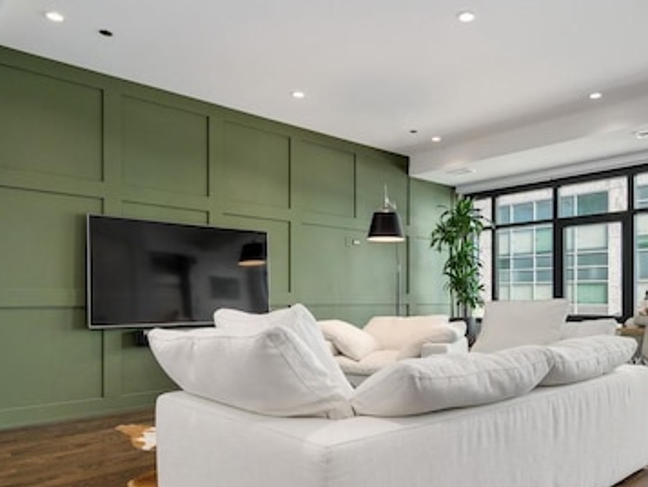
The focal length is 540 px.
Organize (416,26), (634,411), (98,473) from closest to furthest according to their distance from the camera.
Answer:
1. (634,411)
2. (98,473)
3. (416,26)

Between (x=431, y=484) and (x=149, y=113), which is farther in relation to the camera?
(x=149, y=113)

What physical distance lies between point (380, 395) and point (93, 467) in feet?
7.78

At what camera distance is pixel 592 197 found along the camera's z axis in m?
6.47

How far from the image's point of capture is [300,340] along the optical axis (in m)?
1.67

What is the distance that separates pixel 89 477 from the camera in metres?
3.08

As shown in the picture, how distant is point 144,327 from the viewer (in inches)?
197

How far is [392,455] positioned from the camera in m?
1.48

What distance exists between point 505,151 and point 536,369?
4596 millimetres

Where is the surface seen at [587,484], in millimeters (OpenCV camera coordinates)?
(1216, 1113, 2229)

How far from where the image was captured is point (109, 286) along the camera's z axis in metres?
4.88

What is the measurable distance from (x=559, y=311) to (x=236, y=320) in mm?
2532

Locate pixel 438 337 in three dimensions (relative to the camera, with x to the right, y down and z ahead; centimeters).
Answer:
(93, 76, 419)

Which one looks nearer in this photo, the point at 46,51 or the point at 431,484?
the point at 431,484

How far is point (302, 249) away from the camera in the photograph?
6227mm

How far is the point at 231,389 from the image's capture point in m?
1.80

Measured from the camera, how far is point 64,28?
14.1 feet

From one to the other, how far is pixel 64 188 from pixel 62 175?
0.34ft

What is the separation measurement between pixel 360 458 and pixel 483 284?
6698 millimetres

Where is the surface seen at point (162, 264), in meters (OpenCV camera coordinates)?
(-1.42, 0.22, 5.16)

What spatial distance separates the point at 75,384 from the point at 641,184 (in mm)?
6216

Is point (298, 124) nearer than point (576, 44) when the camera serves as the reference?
No

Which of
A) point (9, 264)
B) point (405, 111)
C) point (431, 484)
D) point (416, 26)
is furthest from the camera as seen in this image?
point (405, 111)
